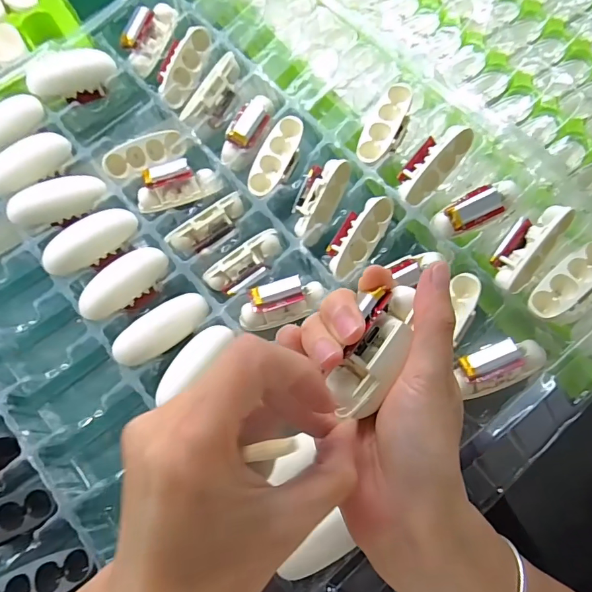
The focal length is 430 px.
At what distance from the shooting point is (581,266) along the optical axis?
25.0 cm

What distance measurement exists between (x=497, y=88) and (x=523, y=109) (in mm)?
33

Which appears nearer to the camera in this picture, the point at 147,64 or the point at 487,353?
the point at 487,353

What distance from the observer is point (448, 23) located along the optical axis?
0.413m

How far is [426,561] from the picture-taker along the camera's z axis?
157 mm

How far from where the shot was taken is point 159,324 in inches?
11.56

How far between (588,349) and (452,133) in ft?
0.574

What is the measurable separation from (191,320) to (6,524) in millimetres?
158

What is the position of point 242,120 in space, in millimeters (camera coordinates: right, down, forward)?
(-36, -130, 345)

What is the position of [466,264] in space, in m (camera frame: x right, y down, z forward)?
(0.111, -0.019, 0.266)

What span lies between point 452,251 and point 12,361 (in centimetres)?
32.0

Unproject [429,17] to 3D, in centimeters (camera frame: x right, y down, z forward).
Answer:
(13.0, -26.0, 41.9)

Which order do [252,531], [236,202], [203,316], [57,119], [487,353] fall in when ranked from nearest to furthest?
[252,531] → [487,353] → [203,316] → [236,202] → [57,119]

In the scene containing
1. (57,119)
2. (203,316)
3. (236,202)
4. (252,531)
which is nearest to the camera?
(252,531)

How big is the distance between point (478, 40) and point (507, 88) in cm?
5.8

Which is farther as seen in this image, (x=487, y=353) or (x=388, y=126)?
(x=388, y=126)

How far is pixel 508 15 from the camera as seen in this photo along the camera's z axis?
41.5 centimetres

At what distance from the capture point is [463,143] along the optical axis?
0.294 m

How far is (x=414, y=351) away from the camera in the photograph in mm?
171

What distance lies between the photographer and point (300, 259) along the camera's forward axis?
1.009 ft

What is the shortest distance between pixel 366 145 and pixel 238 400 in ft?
0.792

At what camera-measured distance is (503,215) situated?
27.6 centimetres

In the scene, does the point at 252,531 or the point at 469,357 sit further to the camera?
the point at 469,357
